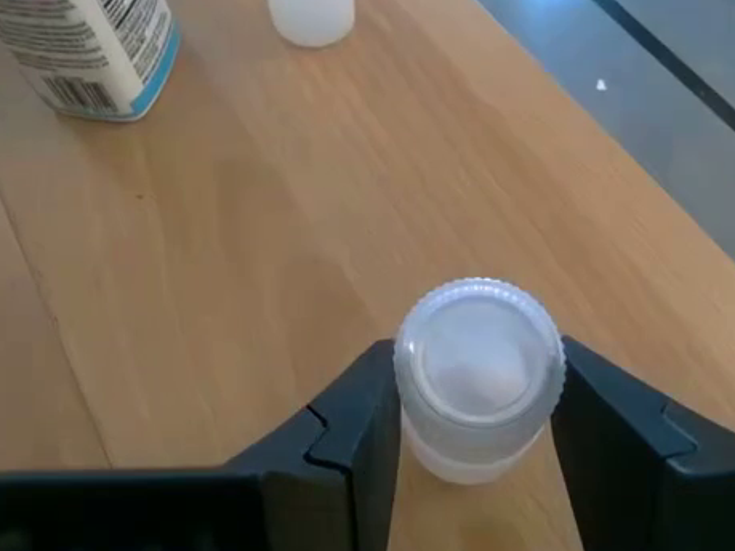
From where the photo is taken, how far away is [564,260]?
0.550 feet

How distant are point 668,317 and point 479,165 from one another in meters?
0.082

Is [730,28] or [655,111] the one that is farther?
[730,28]

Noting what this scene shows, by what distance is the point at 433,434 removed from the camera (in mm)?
94

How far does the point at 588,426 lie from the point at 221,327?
0.114 metres

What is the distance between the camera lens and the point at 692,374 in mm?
150

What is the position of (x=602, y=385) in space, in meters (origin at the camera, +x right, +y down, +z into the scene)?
(0.037, 0.017, 0.078)

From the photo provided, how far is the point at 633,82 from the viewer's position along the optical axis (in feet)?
4.963

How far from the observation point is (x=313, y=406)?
0.076 m

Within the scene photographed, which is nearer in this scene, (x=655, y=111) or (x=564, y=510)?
(x=564, y=510)

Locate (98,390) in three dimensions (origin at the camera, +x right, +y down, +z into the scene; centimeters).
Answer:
(-7.5, 3.2, 15.4)

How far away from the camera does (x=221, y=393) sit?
15.2 centimetres

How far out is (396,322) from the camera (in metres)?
0.160

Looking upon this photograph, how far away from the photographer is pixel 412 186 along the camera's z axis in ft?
0.594

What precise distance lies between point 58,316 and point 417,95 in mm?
142
